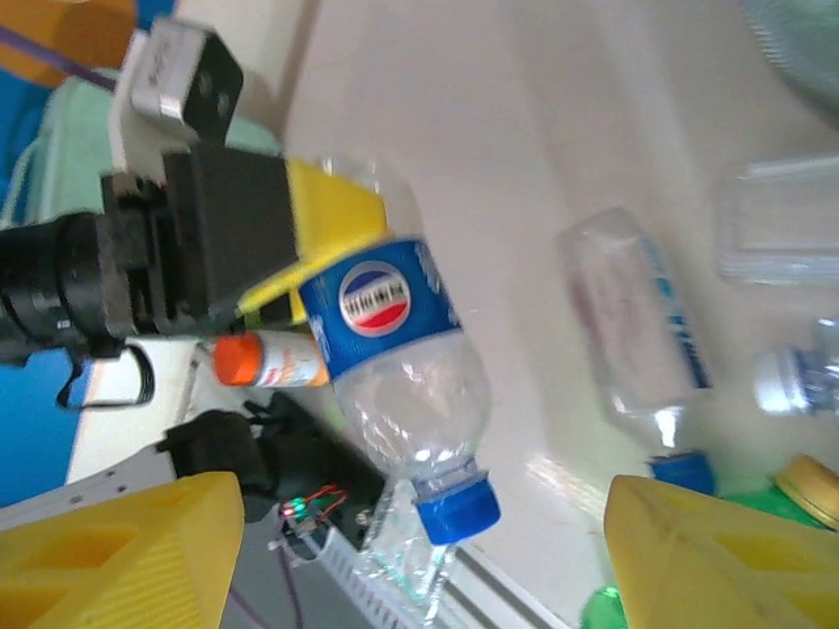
The Euclidean distance from the blue-labelled bottle at x=403, y=363 to the yellow cap at x=805, y=478 measures 19.2 cm.
The width across the blue-labelled bottle at x=403, y=363 works out to 5.2 cm.
Seen from the camera, of the blue-labelled bottle at x=403, y=363 and the yellow cap at x=805, y=478 the further one is the yellow cap.
Judging from the image, the blue-labelled bottle at x=403, y=363 is about 11.0 cm long.
